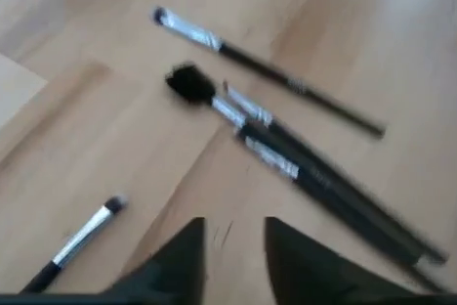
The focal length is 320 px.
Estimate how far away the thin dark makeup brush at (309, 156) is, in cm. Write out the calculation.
Actual size ≈ 14.4 cm
Endpoints: (224, 88), (440, 262)
Size in the image = sqrt((440 - 224)^2 + (262 - 88)^2) = 277 px
Distance from the camera = focal length * actual size / size in the image = 320 * 14.4 / 277 = 16.6 cm
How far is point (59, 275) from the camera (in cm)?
13.6
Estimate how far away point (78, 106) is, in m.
0.171
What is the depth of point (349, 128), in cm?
18.1
